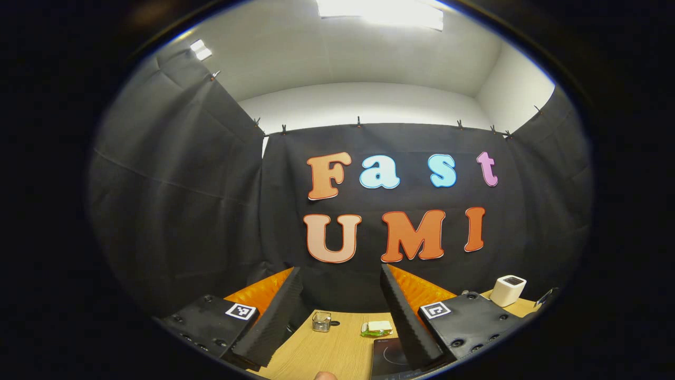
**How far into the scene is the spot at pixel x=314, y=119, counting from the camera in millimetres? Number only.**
2015

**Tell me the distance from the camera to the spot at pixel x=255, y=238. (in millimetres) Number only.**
878

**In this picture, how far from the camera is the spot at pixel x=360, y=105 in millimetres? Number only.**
1964

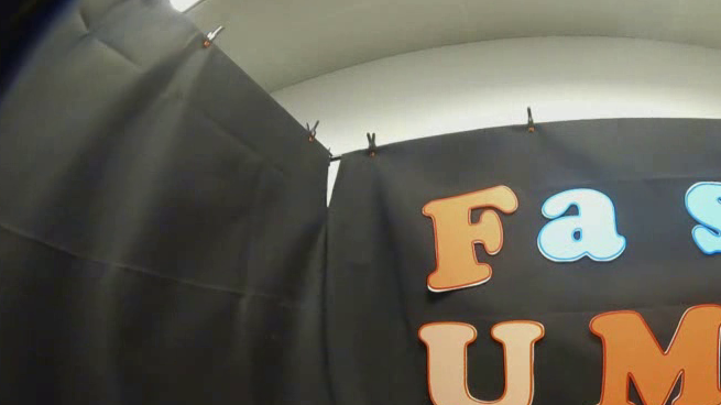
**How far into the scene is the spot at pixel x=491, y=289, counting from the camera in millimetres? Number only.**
788

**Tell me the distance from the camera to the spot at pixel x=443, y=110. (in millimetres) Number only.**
2168

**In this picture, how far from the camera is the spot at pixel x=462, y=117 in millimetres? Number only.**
2070

